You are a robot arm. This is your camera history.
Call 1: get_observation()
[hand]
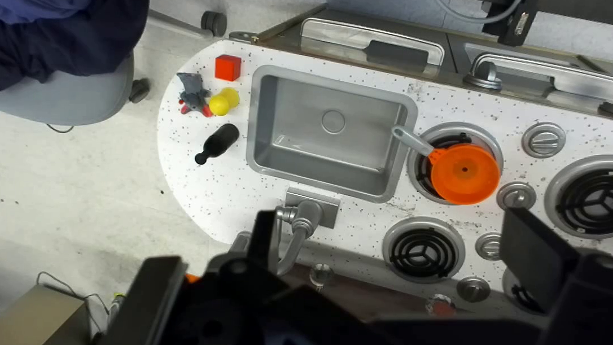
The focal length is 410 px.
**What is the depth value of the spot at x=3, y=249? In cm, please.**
Around 187.6 cm.

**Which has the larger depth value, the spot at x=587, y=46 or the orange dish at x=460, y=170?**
The spot at x=587, y=46.

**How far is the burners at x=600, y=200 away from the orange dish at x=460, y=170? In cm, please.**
Around 19.4 cm.

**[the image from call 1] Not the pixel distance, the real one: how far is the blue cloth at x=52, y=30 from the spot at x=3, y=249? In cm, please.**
Around 158.5 cm.

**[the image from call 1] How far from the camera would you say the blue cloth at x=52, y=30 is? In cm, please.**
Around 71.6 cm.

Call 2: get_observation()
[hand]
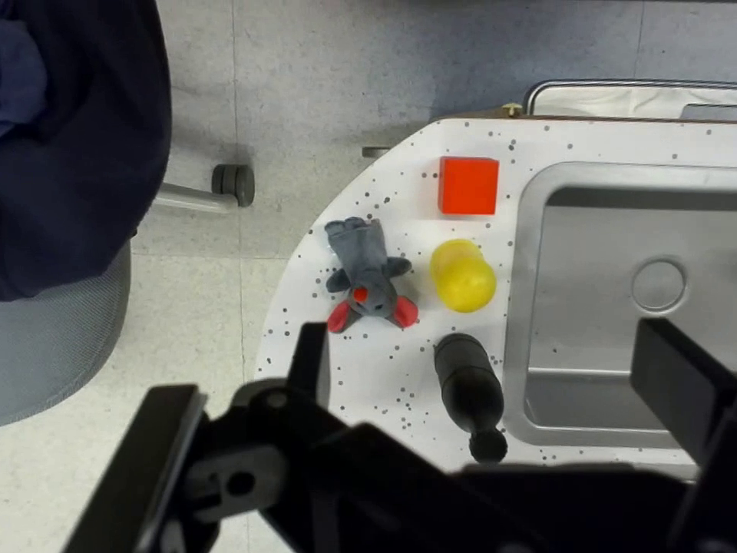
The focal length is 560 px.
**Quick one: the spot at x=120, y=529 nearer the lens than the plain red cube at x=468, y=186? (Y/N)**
Y.

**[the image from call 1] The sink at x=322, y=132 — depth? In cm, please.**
Around 71.4 cm.

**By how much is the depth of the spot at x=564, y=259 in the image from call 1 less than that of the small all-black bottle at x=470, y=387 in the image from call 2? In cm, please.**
16.3 cm.

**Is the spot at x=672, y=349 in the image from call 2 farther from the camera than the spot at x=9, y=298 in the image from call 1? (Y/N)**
N.

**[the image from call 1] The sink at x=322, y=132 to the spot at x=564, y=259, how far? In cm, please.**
Around 60.1 cm.

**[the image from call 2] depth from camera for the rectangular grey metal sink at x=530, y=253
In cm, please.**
Around 33.4 cm.

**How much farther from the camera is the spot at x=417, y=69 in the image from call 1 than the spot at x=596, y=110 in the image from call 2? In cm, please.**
18.9 cm.

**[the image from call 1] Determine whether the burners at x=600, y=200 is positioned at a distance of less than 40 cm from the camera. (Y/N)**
N.

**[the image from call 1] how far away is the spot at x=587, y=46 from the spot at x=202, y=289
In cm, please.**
Around 116.2 cm.

